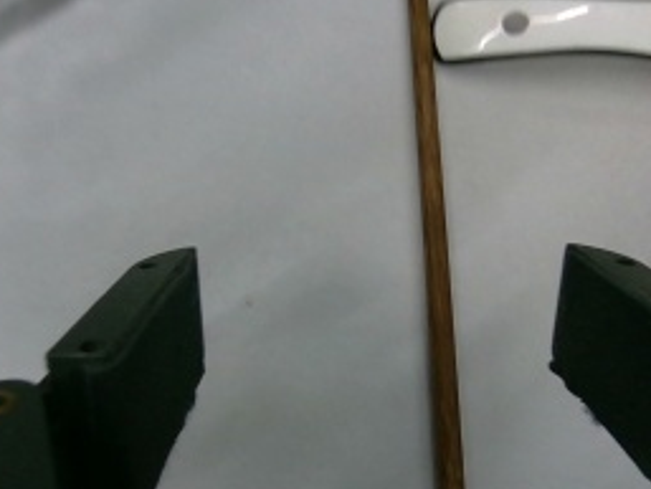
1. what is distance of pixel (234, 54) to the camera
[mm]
It's 144mm away.
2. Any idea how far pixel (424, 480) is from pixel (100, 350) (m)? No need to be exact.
The distance is about 0.11m.
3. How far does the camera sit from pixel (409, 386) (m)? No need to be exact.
It's about 0.14m away.
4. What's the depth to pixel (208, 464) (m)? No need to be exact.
I'd say 0.14m.
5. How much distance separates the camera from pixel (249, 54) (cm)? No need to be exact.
Somewhere near 14cm.
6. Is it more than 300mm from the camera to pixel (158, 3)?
No
